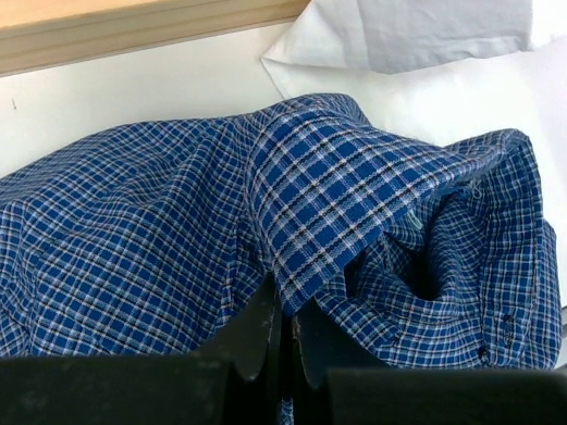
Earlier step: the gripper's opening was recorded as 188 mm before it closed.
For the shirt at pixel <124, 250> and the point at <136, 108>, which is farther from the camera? the point at <136, 108>
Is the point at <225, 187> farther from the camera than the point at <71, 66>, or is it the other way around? the point at <71, 66>
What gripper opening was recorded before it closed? The recorded gripper opening was 188 mm.
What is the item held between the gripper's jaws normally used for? Wearing as clothing
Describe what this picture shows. A dark gripper is pinching a crumpled blue and white checked garment on a white surface, with a strip of light wood and some white fabric behind it.
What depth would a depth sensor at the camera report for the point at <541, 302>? about 8.3 inches
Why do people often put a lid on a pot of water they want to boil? A lid traps heat so the water boils sooner.
